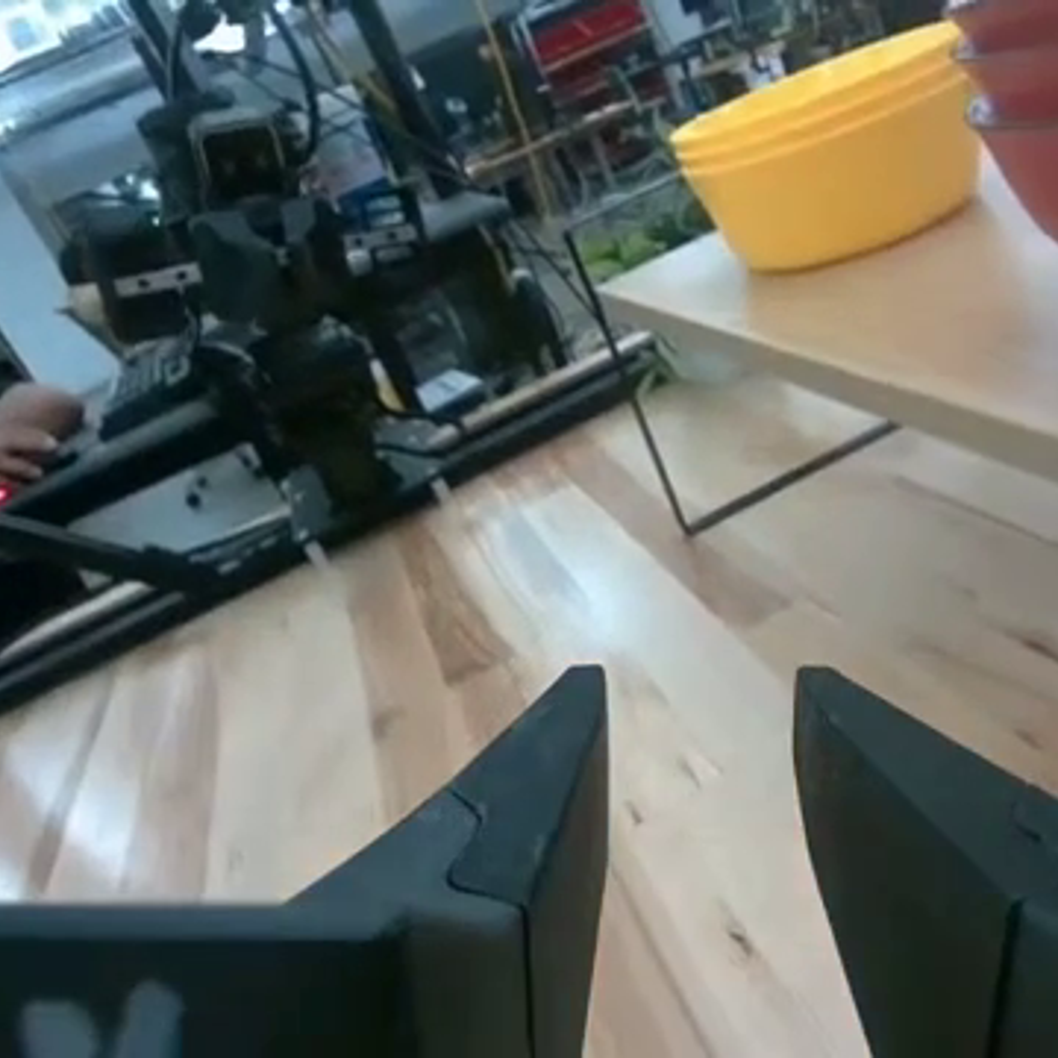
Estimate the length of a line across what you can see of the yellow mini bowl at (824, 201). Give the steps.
Real size ≈ 4.3 cm
Edges: (829, 134), (867, 248)
Size in pixels = sqrt((867 - 829)^2 + (248 - 134)^2) = 120 px
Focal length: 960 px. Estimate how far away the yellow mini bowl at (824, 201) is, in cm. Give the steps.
Distance from the camera = focal length * real size / size in pixels = 960 * 4.3 / 120 = 34.4 cm
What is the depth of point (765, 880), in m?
0.31
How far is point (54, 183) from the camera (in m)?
3.98
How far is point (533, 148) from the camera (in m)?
4.03
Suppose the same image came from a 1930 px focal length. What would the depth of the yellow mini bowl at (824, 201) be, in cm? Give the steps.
Distance from the camera = focal length * real size / size in pixels = 1930 * 4.3 / 120 = 69.2 cm
